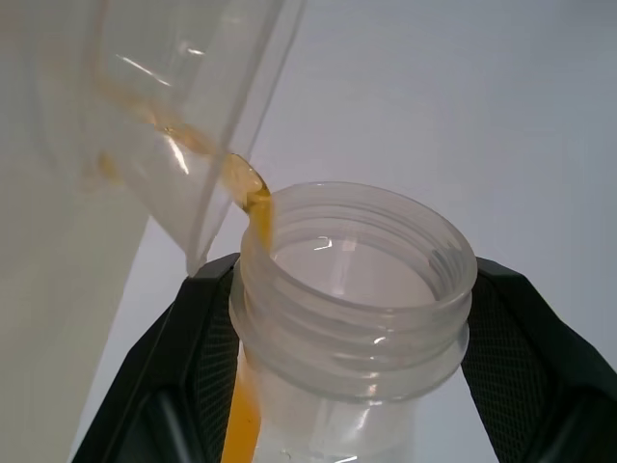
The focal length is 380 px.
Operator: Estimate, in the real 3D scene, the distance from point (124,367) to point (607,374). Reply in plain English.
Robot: Best guess: 79 millimetres.
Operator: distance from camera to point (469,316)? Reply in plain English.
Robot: I'd estimate 81 millimetres.
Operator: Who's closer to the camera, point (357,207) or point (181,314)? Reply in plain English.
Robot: The nearer one is point (181,314).
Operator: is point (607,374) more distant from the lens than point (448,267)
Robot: No.
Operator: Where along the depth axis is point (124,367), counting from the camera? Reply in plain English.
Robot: Depth: 63 millimetres.
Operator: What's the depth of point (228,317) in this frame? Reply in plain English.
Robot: 76 millimetres or so.
